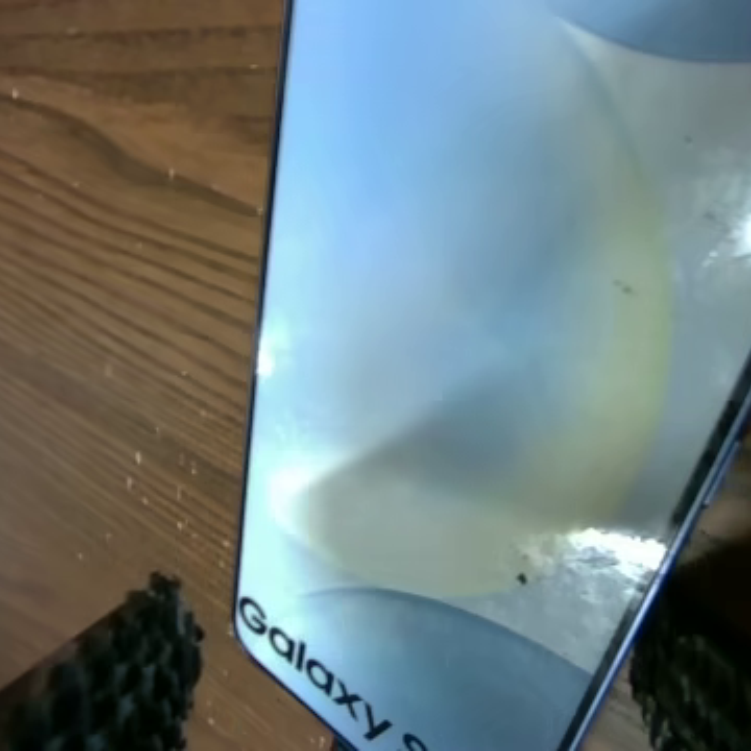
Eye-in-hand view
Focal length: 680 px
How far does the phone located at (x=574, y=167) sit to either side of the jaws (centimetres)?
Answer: Maybe 1.5 cm right.
